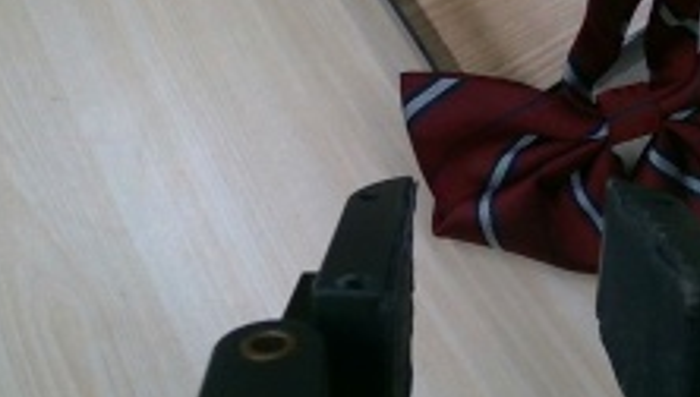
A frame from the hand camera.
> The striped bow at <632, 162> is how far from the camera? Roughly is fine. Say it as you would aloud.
twenty-one centimetres
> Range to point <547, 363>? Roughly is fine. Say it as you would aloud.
twenty-two centimetres
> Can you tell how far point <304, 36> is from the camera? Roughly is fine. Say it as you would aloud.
twenty-six centimetres
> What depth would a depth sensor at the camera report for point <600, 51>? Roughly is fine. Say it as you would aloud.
nineteen centimetres
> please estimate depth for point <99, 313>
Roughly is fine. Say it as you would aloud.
twenty-six centimetres
